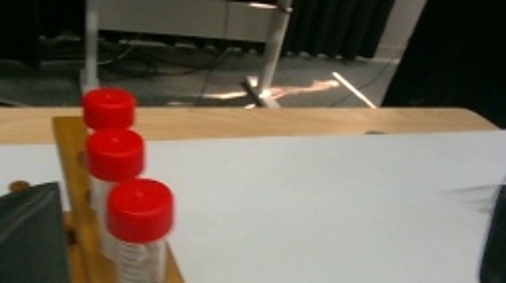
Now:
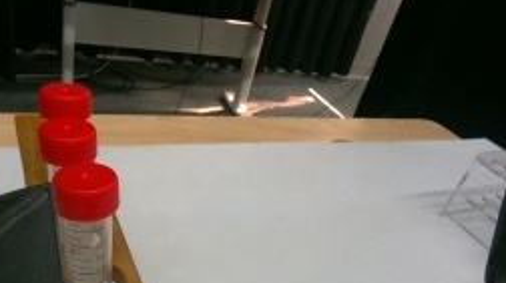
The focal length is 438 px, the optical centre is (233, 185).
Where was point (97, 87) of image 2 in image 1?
[120, 73]
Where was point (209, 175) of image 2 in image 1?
[243, 171]
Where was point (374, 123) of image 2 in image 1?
[408, 113]
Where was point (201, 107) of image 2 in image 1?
[224, 93]
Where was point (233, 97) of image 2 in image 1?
[257, 82]
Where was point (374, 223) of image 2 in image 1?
[413, 222]
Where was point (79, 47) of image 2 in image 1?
[102, 33]
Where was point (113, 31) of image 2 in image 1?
[136, 16]
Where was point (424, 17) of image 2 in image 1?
out of view
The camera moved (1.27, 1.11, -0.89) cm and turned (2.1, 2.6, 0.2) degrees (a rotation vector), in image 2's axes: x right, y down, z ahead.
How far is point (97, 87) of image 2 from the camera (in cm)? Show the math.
In image 1: (120, 73)
Lens distortion: small
Corrected for the turn = (120, 73) rotated by (-2.1, -2.6, -0.2) degrees = (99, 89)
Shift in x = 99 - 97 = 2 px, too small to triangulate
Depth by eye: about 186.2 cm
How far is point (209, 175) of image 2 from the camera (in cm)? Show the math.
In image 1: (243, 171)
Lens distortion: small
Corrected for the turn = (243, 171) rotated by (-2.1, -2.6, -0.2) degrees = (223, 187)
Shift in x = 223 - 209 = 14 px
Pixels from centre = 223 - 233 = -10 px
Depth = (focal length * move right - pixels from centre * move ahead) / shift = (438 * 1.27 - (-10) * (-0.89)) / 14 = (556.26 - 8.9) / 14 = 547.36 / 14 = 39.1 cm
